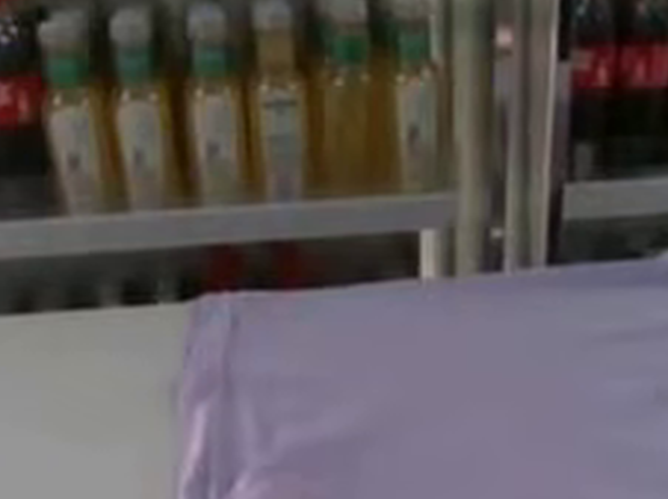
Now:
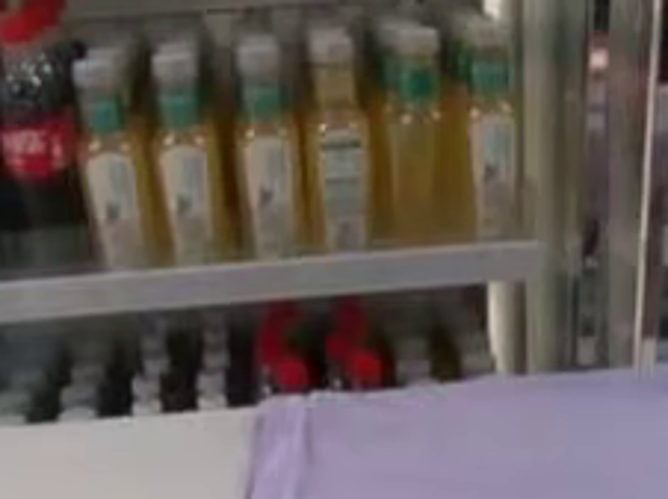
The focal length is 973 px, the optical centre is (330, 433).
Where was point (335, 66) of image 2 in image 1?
[275, 32]
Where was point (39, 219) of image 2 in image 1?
[6, 167]
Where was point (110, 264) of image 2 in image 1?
[71, 209]
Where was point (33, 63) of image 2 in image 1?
[1, 23]
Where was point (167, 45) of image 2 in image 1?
[123, 10]
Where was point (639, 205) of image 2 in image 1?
[542, 163]
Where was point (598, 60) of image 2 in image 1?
[505, 33]
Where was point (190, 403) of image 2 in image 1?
hidden
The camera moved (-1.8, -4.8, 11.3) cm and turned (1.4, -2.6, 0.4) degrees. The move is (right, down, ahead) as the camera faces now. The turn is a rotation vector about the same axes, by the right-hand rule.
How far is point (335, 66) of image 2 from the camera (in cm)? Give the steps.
Same point in image 1: (275, 32)
Lens distortion: small
Without the rotation = (275, 32) rotated by (-1.4, 2.6, -0.4) degrees = (317, 60)
Shift in x = 317 - 335 = -18 px
Pixels from centre = 317 - 330 = -13 px
Depth = (focal length * move right - pixels from centre * move ahead) / shift = (973 * (-1.8) - (-13) * 11.3) / (-18) = (-1751.4 - (-146.9)) / (-18) = -1604.5 / (-18) = 89.1 cm
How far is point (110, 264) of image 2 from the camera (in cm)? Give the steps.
Same point in image 1: (71, 209)
Lens distortion: small
Without the rotation = (71, 209) rotated by (-1.4, 2.6, -0.4) degrees = (118, 238)
Shift in y = 238 - 264 = -26 px
Pixels from centre = 238 - 433 = -195 px
Depth = (focal length * move down - pixels from centre * move ahead) / shift = (973 * (-4.8) - (-195) * 11.3) / (-26) = (-4670.4 - (-2203.5)) / (-26) = -2466.9 / (-26) = 94.9 cm
